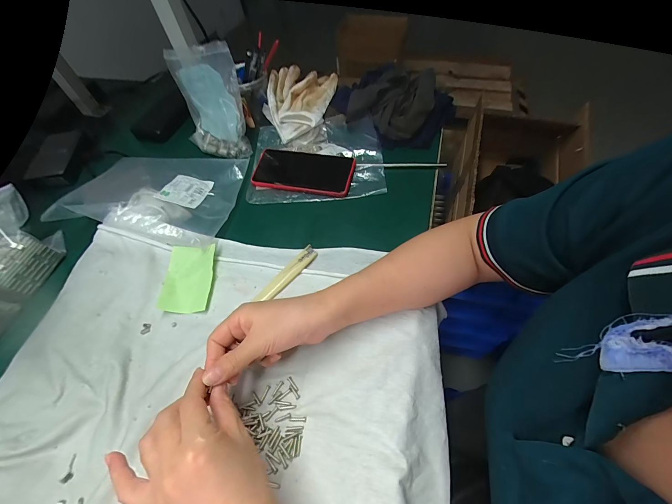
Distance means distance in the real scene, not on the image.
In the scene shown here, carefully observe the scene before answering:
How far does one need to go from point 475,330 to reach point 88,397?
825 mm

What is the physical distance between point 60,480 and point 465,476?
16.06 inches

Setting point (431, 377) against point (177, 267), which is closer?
point (431, 377)

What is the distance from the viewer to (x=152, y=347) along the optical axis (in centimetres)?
36.4

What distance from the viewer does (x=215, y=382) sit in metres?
0.264

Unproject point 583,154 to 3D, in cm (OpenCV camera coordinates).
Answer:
(44.4, -17.5, 54.4)

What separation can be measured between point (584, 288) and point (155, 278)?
1.504 feet

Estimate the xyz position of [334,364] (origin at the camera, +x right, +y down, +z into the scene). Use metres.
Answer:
(-0.001, 0.124, 0.331)

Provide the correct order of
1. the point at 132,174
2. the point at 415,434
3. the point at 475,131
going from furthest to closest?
the point at 475,131, the point at 132,174, the point at 415,434

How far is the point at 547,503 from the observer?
7.74 inches

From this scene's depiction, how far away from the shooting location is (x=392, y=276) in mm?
315

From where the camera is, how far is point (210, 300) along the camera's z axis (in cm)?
39.1

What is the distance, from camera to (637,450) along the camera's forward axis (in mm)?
169

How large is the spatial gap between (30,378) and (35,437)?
71mm

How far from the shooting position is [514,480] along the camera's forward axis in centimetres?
22.3

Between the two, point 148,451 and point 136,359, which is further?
point 136,359

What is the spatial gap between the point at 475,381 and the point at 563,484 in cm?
87.1

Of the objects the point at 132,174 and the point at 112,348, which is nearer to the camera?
the point at 112,348

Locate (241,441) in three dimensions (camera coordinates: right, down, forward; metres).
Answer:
(-0.073, 0.146, 0.234)

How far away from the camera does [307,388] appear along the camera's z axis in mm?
319

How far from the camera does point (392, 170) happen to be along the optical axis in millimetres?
500

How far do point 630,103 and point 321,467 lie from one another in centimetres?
71.8

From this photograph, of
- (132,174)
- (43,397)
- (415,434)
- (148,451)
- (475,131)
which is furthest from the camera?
(475,131)
